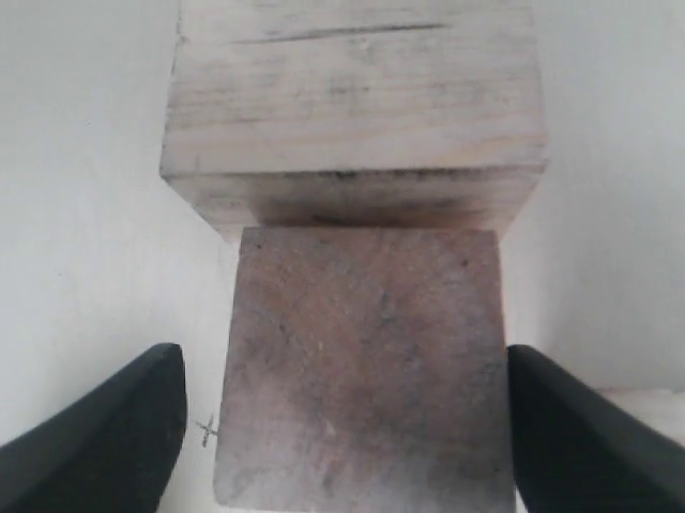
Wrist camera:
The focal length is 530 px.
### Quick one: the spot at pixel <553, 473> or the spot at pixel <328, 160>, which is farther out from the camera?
spot at pixel <328, 160>

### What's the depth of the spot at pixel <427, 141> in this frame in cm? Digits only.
10.9

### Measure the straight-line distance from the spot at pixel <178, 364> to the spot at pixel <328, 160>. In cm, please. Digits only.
5.1

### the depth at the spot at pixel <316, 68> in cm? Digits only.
11.6

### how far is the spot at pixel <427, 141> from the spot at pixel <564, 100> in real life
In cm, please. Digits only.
11.3

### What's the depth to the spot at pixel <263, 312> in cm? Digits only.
11.5

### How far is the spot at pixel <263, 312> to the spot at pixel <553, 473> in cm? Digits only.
6.3

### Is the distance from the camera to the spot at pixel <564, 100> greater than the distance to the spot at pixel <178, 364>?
yes

